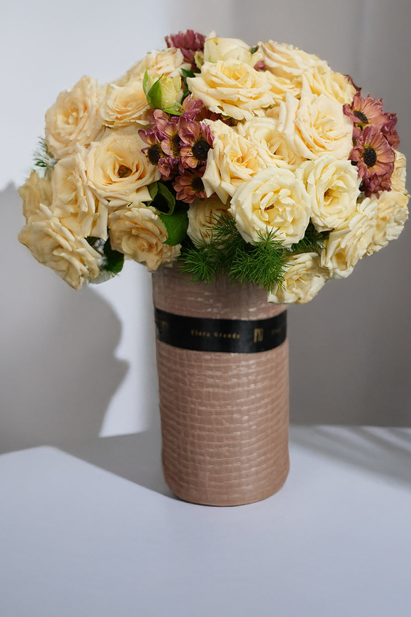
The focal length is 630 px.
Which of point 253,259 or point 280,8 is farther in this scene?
point 280,8

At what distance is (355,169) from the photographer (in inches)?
26.7

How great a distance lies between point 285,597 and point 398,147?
933 millimetres

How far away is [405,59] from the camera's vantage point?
125cm

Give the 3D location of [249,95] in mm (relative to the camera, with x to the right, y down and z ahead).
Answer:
(48, -232, 682)

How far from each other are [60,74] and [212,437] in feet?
2.52

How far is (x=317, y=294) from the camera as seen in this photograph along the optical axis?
1459 millimetres

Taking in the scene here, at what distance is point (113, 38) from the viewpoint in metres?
1.24

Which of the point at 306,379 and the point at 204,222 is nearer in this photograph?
the point at 204,222

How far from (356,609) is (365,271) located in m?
0.85

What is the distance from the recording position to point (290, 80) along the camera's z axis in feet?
2.43

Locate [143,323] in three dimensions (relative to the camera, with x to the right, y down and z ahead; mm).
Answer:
(-136, 32, 1401)

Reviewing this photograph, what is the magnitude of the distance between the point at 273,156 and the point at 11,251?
73 centimetres

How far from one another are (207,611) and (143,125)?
0.53 m

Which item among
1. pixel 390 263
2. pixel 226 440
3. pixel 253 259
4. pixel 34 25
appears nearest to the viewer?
pixel 253 259

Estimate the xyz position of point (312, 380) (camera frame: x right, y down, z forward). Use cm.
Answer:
(25, 17, 150)

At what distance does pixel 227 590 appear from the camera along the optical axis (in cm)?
70

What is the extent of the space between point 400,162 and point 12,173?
0.74m

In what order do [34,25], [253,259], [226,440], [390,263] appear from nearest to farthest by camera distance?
[253,259]
[226,440]
[34,25]
[390,263]

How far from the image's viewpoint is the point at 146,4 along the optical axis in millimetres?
1248

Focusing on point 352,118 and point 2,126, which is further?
point 2,126

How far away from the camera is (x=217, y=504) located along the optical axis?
859mm

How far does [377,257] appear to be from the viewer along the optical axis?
138 cm
